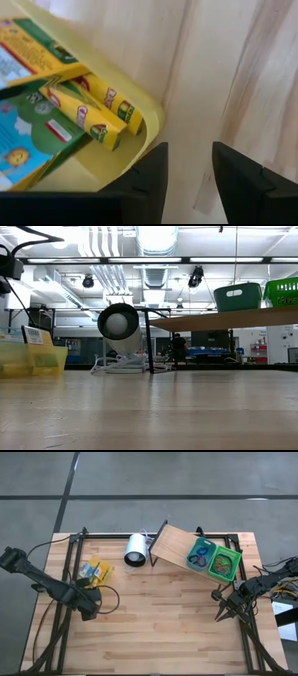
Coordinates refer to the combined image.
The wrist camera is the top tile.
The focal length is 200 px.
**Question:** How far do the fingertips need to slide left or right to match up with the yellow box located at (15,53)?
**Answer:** Close to 0.117 m to the left.

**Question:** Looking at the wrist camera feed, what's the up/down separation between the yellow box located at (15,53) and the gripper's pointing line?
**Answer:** Roughly 0.048 m up.

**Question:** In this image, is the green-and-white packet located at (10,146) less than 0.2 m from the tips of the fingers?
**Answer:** Yes.

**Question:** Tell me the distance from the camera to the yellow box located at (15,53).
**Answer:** Looks like 0.134 m.

